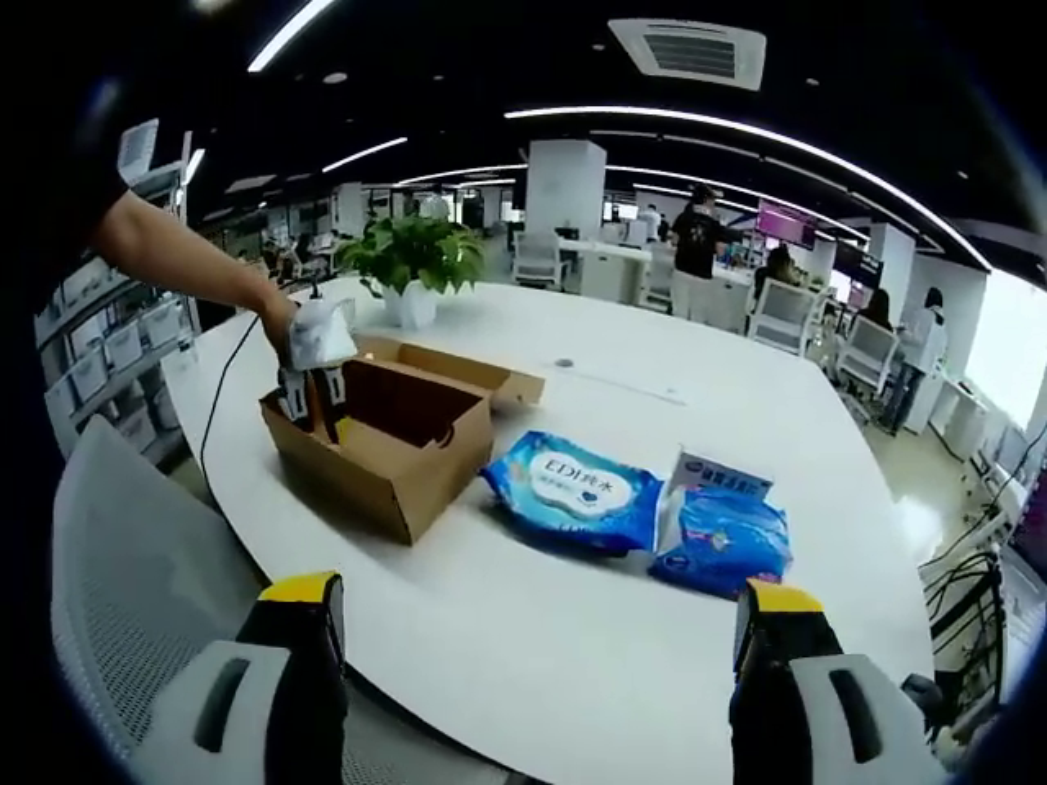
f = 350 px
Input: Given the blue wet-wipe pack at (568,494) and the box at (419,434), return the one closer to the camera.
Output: blue wet-wipe pack
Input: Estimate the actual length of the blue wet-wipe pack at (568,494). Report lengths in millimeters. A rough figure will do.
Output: 173
